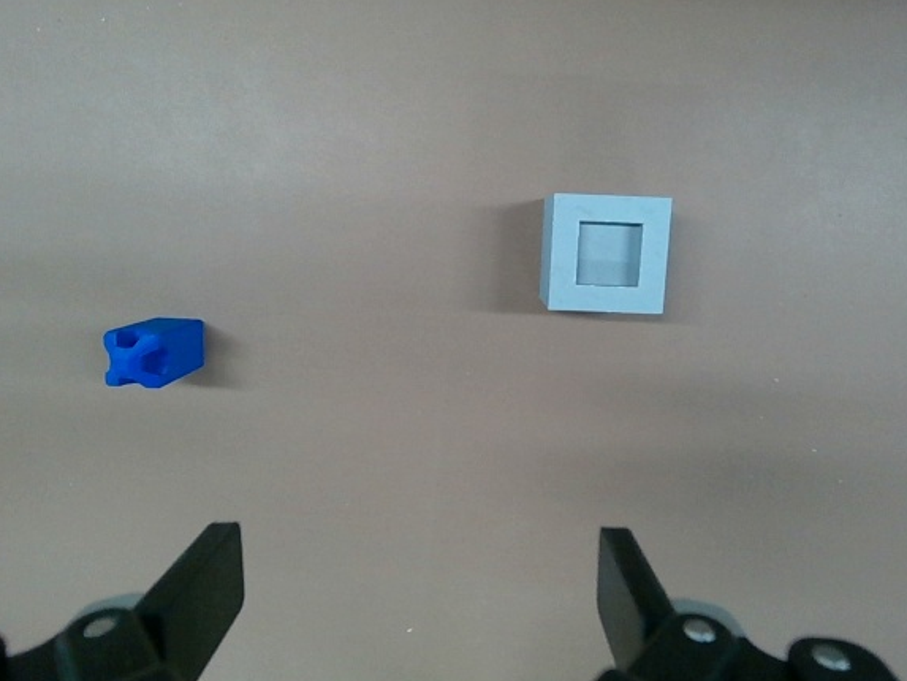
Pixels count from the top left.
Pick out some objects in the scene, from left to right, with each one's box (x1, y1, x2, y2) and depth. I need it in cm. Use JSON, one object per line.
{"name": "blue plastic block", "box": [103, 318, 204, 388], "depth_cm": 49.5}
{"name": "blue plastic block", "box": [540, 193, 673, 315], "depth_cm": 48.4}

